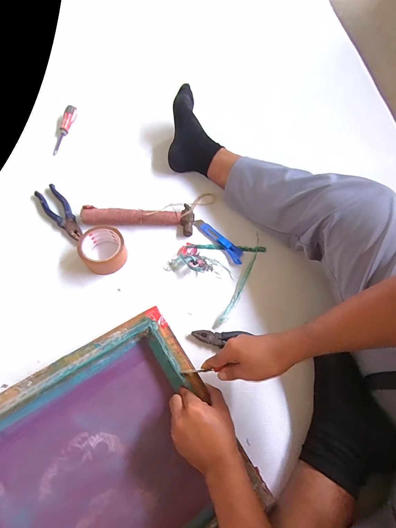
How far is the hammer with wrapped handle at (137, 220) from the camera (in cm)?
65.6
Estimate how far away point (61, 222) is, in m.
0.644
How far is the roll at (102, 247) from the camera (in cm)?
59.6
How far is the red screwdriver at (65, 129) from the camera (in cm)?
78.4
